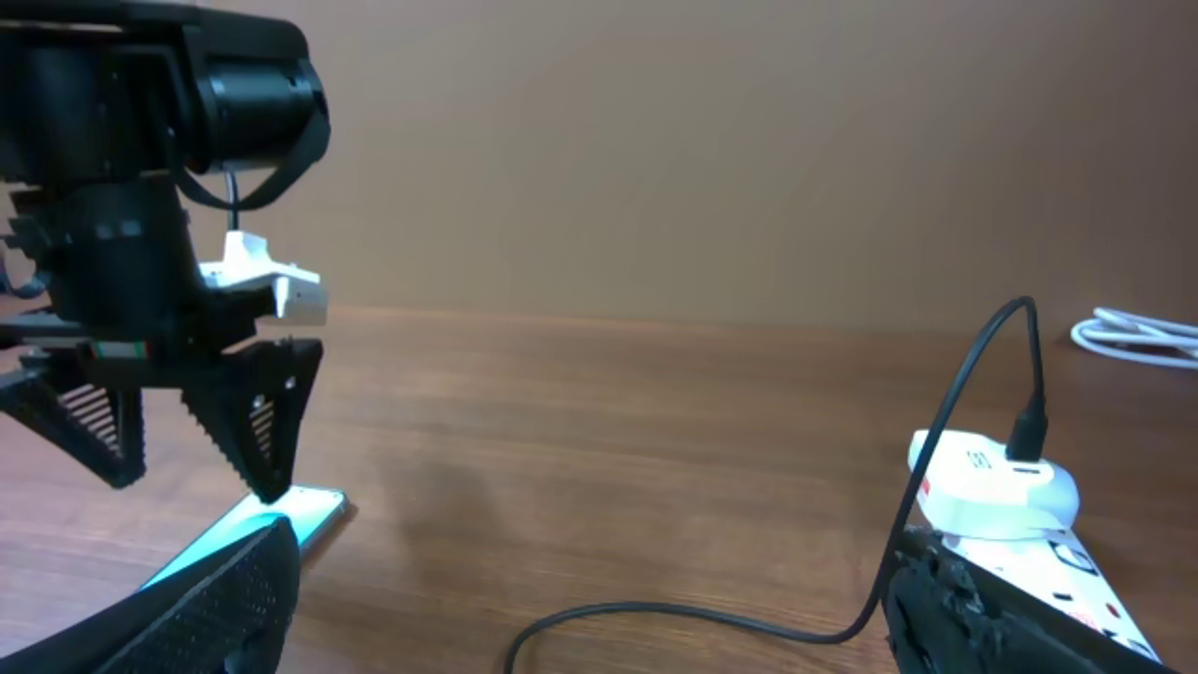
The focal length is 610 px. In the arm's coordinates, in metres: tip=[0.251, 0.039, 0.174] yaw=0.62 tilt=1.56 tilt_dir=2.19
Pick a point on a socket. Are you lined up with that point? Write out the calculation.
Socket: pixel (991, 491)
Spot straight below the gripper: below the image
Error right in the image ≈ 0.200 m
Error up in the image ≈ 0.175 m
Image right, in the arm's axes = (cos(yaw), sin(yaw)) = (cos(0.62), sin(0.62)) = (0.814, 0.581)
Image up, in the arm's axes = (-sin(yaw), cos(yaw)) = (-0.581, 0.814)
Move = error right × image right + error up × image up = 0.200 × (0.814, 0.581) + 0.175 × (-0.581, 0.814) = (0.061, 0.259) m
Target = tip + move = (0.251, 0.039) + (0.061, 0.259) = (0.312, 0.298) m
Length of the move = √(0.061² + 0.259²) = 0.266 m
Lined up (within 0.02 m)? 0.266 ≥ 0.02, so no
